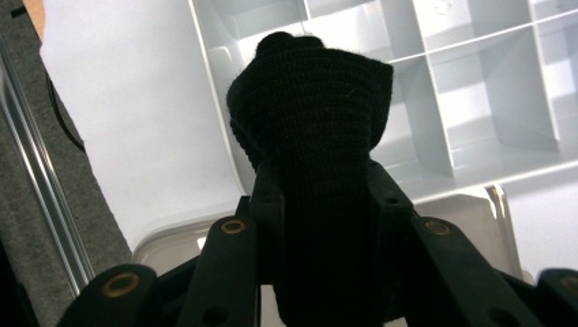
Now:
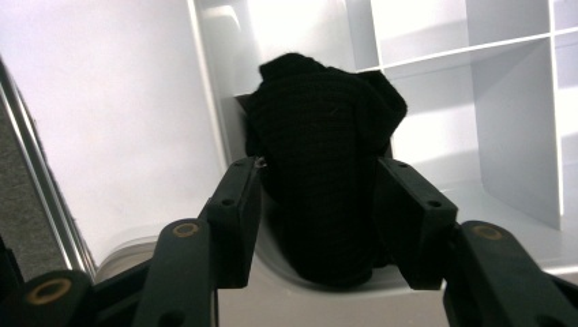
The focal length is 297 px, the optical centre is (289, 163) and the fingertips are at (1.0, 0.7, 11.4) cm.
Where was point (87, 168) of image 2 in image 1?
[123, 173]
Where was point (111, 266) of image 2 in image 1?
[143, 248]
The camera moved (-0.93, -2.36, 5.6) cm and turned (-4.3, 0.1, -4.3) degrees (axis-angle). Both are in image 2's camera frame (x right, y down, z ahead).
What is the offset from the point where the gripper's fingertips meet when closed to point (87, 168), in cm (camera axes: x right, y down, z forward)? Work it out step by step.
In image 1: (123, 173)
Lens distortion: small
Without the rotation = (123, 173) rotated by (4.3, -0.1, 4.3) degrees = (123, 138)
Shift in x = 123 - 87 = 36 px
Pixels from centre = 123 - 289 = -166 px
Depth = (focal length * move right - pixels from centre * move ahead) / shift = (297 * (-0.93) - (-166) * 5.6) / 36 = (-276.21 - (-929.6)) / 36 = 653.39 / 36 = 18.1 cm
Right of the camera = (x - centre x) * depth / focal length = (87 - 289) * 18.1 / 297 = -12.3 cm
Down from the camera = (y - centre y) * depth / focal length = (168 - 163) * 18.1 / 297 = 0.3 cm
From the fingertips = (right, down, depth) - fingertips = (-12.3, 0.3, 18.1) - (1.0, 0.7, 11.4) = (-13.3, -0.4, 6.7) cm
Between the fingers? no
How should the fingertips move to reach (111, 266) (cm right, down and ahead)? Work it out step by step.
In image 1: (143, 248)
Lens distortion: small
Without the rotation = (143, 248) rotated by (4.3, -0.1, 4.3) degrees = (140, 214)
Shift in y = 214 - 266 = -52 px
Pixels from centre = 214 - 163 = 51 px
Depth = (focal length * move down - pixels from centre * move ahead) / shift = (297 * (-2.36) - 51 * 5.6) / (-52) = (-700.92 - 285.6) / (-52) = -986.52 / (-52) = 19.0 cm
Right of the camera = (x - centre x) * depth / focal length = (111 - 289) * 19.0 / 297 = -11.4 cm
Down from the camera = (y - centre y) * depth / focal length = (266 - 163) * 19.0 / 297 = 6.6 cm
From the fingertips = (right, down, depth) - fingertips = (-11.4, 6.6, 19.0) - (1.0, 0.7, 11.4) = (-12.4, 5.9, 7.6) cm
Between the fingers? no
